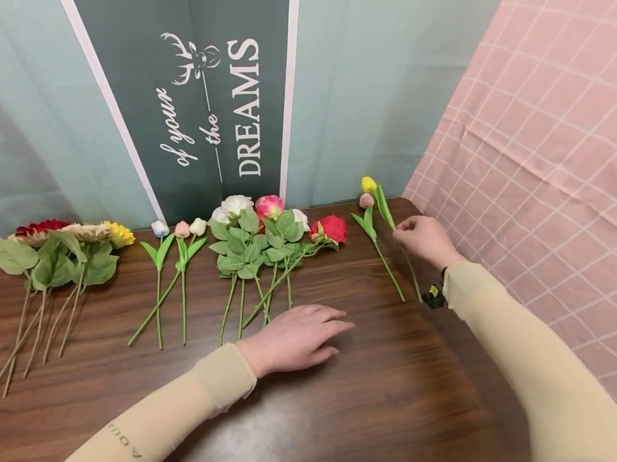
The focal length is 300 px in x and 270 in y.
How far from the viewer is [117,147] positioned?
50.3 centimetres

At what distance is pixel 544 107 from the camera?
51.4 cm

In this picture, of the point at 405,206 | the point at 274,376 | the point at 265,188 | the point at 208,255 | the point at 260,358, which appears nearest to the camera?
the point at 260,358

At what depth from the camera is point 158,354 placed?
18.35 inches

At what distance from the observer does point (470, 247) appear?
69.9cm

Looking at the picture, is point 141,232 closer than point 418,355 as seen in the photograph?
No

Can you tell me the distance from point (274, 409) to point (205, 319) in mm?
199

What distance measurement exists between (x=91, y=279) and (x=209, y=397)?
36.6 centimetres

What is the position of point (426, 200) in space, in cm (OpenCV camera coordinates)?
(29.2, -8.7, 80.1)

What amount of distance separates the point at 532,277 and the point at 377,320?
279mm

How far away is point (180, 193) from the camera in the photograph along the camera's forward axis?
64.5 cm

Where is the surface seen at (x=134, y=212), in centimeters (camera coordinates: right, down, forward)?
(-39.6, -4.6, 62.5)

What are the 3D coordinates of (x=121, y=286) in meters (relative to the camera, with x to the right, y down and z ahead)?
(-0.374, 0.123, 0.546)

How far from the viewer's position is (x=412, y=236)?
1.851ft

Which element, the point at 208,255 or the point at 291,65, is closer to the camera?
the point at 291,65

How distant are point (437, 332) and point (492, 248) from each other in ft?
0.727

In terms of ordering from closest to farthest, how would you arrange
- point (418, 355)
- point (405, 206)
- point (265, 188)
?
point (418, 355) → point (265, 188) → point (405, 206)

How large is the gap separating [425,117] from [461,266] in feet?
1.220

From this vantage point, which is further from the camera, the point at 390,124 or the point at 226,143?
the point at 390,124

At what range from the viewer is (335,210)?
0.792 meters

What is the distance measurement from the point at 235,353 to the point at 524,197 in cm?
54.9

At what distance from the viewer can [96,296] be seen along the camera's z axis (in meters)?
0.524

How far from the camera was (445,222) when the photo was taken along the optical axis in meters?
0.764
